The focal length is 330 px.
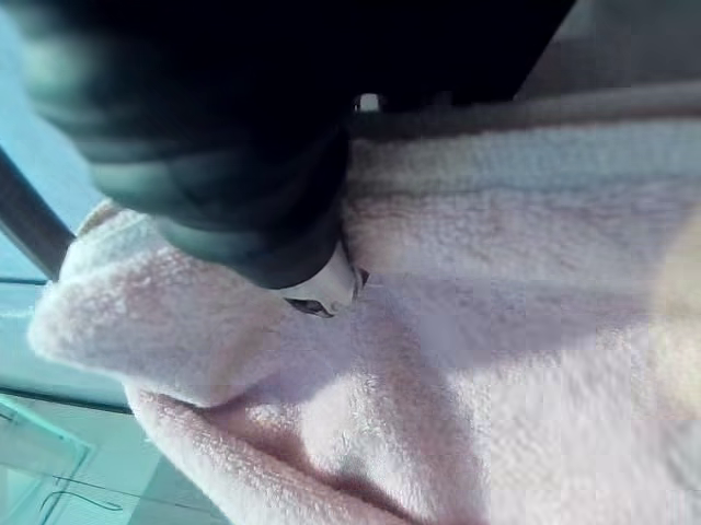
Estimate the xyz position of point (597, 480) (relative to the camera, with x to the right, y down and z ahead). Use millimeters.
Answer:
(98, 79, 125)

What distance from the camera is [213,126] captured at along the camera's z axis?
0.048 meters

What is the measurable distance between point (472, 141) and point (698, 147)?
0.055 m

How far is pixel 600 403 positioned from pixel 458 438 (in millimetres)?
52

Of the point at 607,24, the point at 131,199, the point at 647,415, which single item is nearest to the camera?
the point at 131,199

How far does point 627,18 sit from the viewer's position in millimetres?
79

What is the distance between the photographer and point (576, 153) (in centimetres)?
8.9

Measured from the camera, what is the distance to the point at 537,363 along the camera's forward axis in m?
0.117

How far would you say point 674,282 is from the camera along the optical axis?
10.5cm

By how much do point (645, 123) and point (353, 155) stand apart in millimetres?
75

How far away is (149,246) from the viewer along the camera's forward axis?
0.352ft

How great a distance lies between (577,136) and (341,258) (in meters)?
0.071

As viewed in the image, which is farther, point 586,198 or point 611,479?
point 611,479

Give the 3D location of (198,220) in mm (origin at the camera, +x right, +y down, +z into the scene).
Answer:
(-27, -10, 62)

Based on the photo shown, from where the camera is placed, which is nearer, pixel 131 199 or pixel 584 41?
pixel 131 199

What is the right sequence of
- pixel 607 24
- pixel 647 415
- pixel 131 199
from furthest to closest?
pixel 647 415 > pixel 607 24 > pixel 131 199

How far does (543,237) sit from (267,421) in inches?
4.48

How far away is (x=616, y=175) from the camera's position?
0.298ft

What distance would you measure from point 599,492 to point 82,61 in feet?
0.621

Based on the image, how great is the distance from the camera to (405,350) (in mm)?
116

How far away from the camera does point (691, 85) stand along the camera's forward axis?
8.0 centimetres

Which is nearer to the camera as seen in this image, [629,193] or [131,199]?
[131,199]

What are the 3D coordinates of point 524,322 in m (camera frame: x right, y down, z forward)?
(0.062, 0.017, 0.113)
